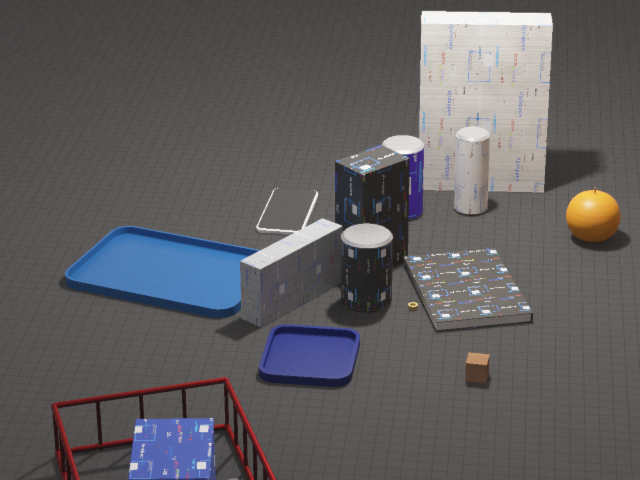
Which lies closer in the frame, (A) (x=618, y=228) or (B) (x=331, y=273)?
(B) (x=331, y=273)

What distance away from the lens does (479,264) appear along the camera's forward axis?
2872mm

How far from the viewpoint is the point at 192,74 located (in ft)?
11.780

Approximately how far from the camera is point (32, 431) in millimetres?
2496

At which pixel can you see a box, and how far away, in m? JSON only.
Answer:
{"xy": [290, 272], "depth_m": 2.750}

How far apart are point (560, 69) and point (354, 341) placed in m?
1.095

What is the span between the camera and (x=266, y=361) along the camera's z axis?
2.646 metres

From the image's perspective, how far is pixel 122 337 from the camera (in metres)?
2.713

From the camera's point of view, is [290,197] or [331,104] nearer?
[290,197]

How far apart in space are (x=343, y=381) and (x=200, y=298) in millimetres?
317

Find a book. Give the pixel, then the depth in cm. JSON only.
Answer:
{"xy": [466, 289], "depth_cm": 280.3}

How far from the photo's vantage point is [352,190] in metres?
2.820

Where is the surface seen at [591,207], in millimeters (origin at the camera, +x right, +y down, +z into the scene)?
(411, -49, 2925)

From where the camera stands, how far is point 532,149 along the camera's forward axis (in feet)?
10.148

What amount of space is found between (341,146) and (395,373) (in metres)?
0.758

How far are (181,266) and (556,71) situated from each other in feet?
3.332

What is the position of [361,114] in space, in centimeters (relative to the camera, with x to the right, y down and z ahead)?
(7.3, -22.2, 341.8)

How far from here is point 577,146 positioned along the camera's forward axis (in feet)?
10.794

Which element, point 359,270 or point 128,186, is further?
point 128,186
